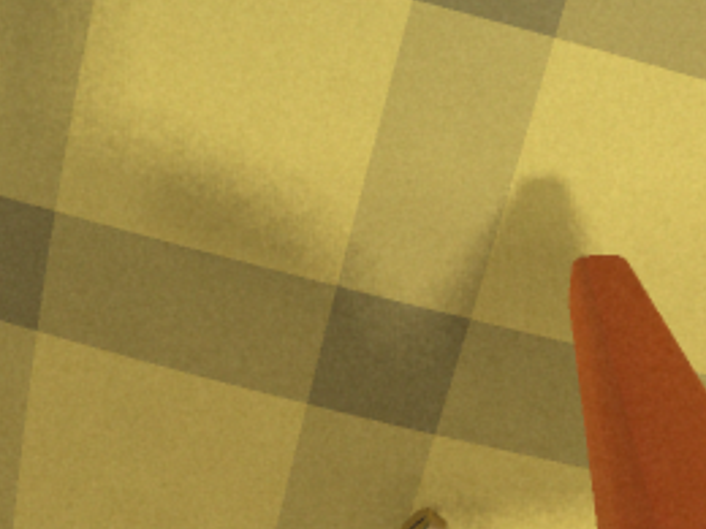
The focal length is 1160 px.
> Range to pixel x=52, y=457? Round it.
Approximately 0.16 m
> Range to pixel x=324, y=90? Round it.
Approximately 0.14 m
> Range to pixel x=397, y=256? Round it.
Approximately 0.15 m
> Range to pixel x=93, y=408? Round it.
Approximately 0.16 m
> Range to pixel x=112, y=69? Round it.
Approximately 0.14 m
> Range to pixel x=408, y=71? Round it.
Approximately 0.14 m
